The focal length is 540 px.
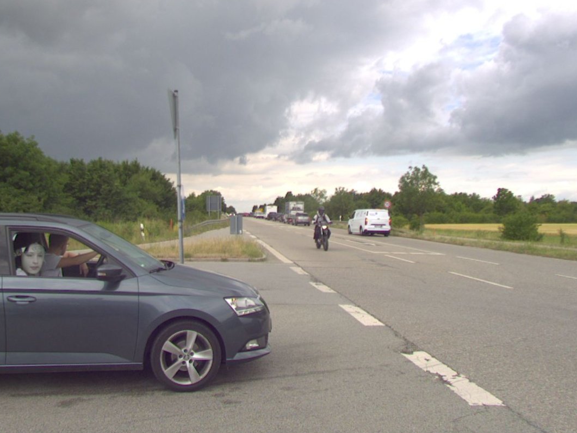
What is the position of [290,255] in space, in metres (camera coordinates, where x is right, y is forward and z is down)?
(0.01, 19.49, 1.34)

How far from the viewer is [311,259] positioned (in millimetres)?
17772

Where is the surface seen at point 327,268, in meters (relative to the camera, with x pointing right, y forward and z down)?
(1.01, 14.96, 1.37)

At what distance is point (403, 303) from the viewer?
9335mm

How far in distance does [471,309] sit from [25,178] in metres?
33.3

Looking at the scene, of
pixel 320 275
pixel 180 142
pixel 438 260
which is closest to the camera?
pixel 180 142

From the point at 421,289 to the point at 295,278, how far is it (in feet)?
9.07

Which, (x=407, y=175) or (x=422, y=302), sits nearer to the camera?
(x=422, y=302)

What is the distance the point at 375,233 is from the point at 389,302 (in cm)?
2936

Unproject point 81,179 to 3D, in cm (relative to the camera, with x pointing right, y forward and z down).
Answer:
(-1697, 4291, -292)

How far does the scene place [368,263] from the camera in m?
16.8

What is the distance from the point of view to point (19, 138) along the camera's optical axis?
36641mm

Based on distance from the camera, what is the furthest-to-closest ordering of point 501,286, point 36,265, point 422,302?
point 501,286 > point 422,302 > point 36,265

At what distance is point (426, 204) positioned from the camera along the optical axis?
186ft

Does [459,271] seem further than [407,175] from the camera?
No

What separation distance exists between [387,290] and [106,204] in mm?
35448

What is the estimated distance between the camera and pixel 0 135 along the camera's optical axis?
1627 inches

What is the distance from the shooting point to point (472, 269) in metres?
16.0

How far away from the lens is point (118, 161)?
5743cm

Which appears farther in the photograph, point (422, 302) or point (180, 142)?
point (422, 302)

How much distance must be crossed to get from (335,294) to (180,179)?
361cm

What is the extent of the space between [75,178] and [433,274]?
35.6 metres

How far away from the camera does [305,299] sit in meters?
9.37
